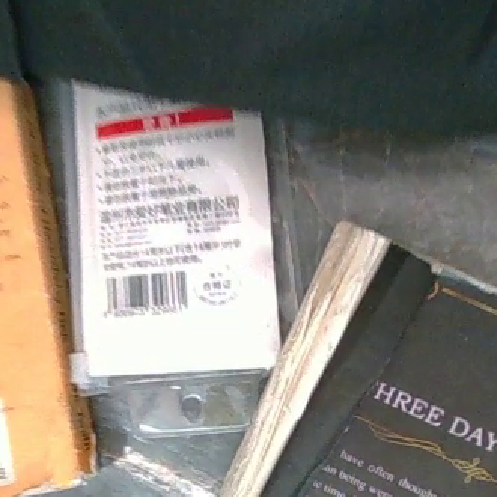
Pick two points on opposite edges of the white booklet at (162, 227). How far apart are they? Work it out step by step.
True span ≈ 7.5 cm
Edges: (78, 233), (270, 220)
Span in pixels = sqrt((270 - 78)^2 + (233 - 220)^2) = 192 px
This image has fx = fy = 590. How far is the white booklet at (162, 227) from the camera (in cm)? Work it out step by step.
Distance from the camera = focal length * true span / span in pixels = 590 * 7.5 / 192 = 23.0 cm
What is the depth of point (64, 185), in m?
0.238
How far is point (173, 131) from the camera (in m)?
0.218
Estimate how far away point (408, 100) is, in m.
0.181
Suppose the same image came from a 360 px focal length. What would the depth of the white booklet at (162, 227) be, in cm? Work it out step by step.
Distance from the camera = focal length * true span / span in pixels = 360 * 7.5 / 192 = 14.1 cm
